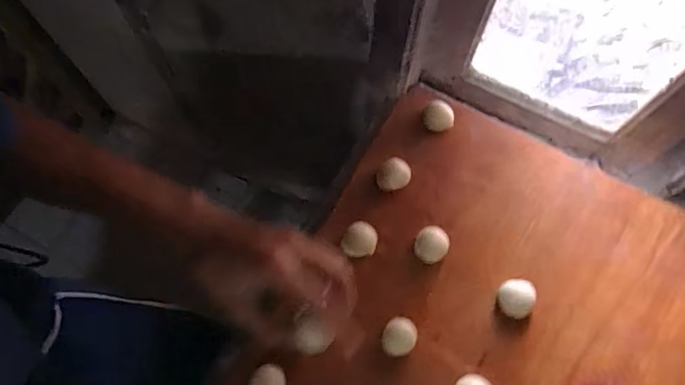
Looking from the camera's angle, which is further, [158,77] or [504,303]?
[158,77]

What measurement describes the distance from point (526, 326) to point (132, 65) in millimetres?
988

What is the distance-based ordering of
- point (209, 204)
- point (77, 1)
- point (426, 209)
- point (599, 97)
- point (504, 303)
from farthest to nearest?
point (599, 97)
point (77, 1)
point (426, 209)
point (504, 303)
point (209, 204)

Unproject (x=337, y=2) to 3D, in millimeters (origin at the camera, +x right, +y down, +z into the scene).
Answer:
(-5, -217, 572)

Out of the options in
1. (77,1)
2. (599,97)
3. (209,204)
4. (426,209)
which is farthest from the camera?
(599,97)

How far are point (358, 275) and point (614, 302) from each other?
25.2cm

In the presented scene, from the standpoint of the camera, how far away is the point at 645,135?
0.624 metres

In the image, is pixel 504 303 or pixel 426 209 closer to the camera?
pixel 504 303

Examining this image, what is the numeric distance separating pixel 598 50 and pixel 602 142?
1114 millimetres

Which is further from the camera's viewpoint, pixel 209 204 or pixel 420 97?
pixel 420 97

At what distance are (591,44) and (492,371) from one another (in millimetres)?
1446

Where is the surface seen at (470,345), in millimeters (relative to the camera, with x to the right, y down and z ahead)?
(121, 146, 475)

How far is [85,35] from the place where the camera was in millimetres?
1056

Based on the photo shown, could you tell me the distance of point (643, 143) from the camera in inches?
24.76

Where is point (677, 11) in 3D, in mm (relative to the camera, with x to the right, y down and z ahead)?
(1164, -628, 1734)

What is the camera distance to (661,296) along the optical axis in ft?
1.617

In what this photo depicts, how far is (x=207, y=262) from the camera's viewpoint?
0.382 m

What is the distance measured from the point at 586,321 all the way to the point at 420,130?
255 millimetres

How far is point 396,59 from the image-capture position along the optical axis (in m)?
0.659

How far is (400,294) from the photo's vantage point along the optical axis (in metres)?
0.490

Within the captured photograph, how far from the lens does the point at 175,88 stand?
1.148 metres

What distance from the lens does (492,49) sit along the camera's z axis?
128.1 cm

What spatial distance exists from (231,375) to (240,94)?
0.798 metres
